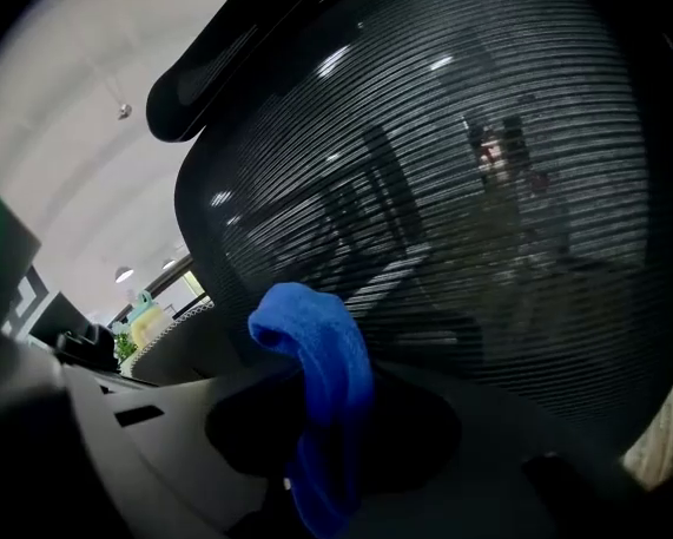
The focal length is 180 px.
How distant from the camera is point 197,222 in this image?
19.5 centimetres

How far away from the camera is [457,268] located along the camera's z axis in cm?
8.8

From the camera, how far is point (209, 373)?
0.30 meters

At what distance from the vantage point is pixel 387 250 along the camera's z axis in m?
0.11

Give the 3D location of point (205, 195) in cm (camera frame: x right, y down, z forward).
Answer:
(-15.5, -8.9, 17.5)

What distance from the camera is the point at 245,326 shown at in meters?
0.20

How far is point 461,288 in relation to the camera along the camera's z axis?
8.9cm

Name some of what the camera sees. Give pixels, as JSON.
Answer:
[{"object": "blue cloth", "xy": [321, 368]}]

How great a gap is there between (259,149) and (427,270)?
15.7 cm

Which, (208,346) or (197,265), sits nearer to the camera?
(197,265)

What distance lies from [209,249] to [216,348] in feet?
0.78

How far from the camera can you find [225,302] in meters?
0.21

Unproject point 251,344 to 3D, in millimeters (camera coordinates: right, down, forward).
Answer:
(-109, 97, 206)

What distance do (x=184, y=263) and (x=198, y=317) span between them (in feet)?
2.62

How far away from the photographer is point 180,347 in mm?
265

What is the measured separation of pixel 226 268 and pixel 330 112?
18.5 centimetres
